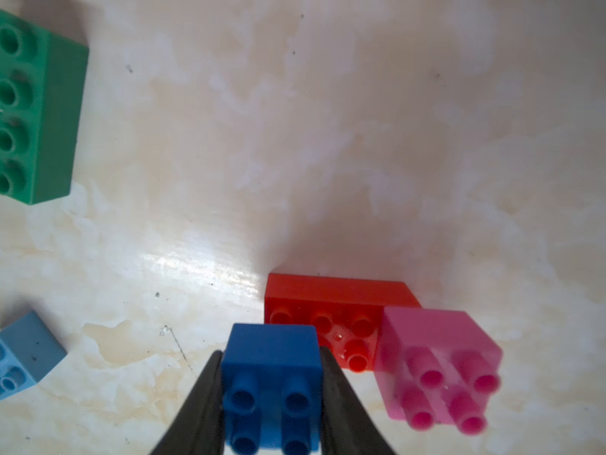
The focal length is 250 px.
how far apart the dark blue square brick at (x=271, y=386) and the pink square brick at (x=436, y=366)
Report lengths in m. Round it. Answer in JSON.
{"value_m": 0.05}

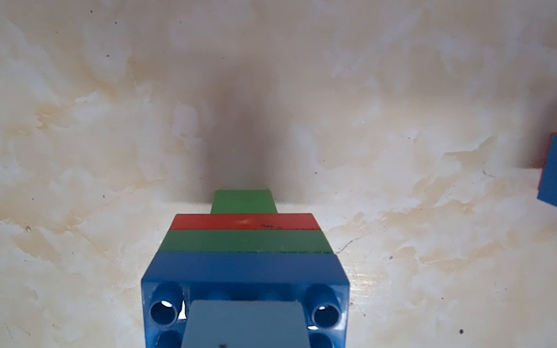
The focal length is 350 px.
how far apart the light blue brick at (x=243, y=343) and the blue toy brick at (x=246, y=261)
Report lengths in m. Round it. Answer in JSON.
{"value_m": 0.04}

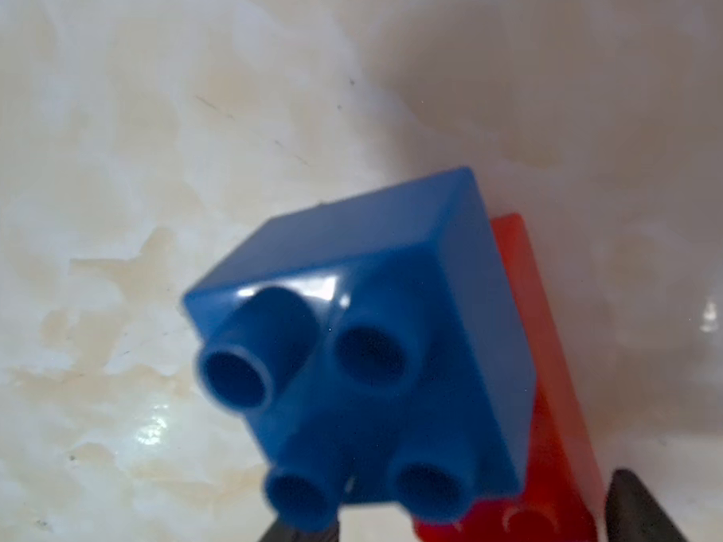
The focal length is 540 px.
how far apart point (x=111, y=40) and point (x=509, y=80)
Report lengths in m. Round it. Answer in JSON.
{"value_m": 0.07}

